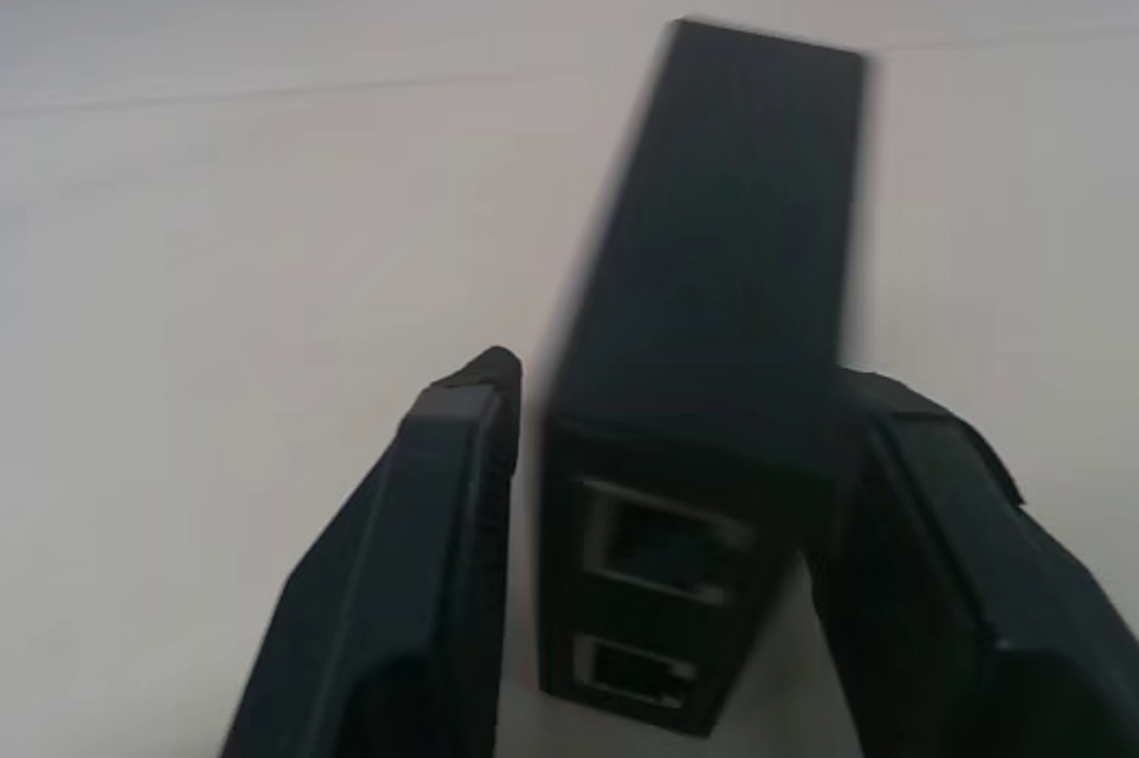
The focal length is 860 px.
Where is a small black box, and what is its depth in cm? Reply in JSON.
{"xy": [693, 469], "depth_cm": 6.4}
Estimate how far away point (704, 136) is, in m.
0.09
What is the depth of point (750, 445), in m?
0.06
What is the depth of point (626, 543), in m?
0.07
